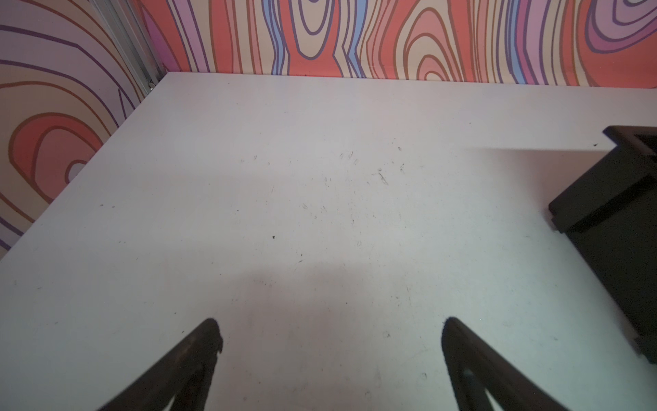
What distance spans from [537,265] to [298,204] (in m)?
0.20

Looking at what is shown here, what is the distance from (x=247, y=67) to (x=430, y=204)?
1.187ft

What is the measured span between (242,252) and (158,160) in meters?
0.15

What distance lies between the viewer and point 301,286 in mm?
170

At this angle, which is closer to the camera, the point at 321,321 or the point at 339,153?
the point at 321,321

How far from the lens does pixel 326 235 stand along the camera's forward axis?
0.20 meters

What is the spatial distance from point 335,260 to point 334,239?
0.02m

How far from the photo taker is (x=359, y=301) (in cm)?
16.5

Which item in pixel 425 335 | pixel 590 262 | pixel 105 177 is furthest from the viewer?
pixel 105 177

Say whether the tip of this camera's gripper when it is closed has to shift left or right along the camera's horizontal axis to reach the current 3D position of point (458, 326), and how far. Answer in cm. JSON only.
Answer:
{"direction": "right", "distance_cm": 4.9}

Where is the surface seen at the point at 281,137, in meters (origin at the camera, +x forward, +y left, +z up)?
(0.274, 0.058, 0.072)

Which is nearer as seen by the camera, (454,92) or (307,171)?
(307,171)

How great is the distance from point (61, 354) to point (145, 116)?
9.84 inches

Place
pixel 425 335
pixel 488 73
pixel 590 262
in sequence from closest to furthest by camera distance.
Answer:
pixel 425 335 < pixel 590 262 < pixel 488 73

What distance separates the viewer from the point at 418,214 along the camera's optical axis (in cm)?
21.2

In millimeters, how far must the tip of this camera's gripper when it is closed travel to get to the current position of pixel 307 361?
66

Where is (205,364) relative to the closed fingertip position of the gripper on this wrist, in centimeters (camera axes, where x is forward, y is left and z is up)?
(-0.9, 4.6, -0.5)

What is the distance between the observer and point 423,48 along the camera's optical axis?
37.5cm

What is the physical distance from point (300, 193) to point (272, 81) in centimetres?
22.0

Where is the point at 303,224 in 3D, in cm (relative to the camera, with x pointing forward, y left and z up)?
(20.2, 2.4, -1.9)

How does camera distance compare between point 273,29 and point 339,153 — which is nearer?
point 339,153

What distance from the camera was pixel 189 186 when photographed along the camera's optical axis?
0.22m

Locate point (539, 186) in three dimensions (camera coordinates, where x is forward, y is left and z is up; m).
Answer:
(0.236, -0.216, 0.014)

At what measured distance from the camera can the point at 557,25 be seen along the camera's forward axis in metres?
0.36

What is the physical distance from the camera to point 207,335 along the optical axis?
8.7cm

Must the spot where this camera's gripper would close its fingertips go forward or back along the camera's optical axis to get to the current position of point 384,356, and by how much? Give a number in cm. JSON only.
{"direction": "forward", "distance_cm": 5.1}

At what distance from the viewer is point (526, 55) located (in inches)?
15.19
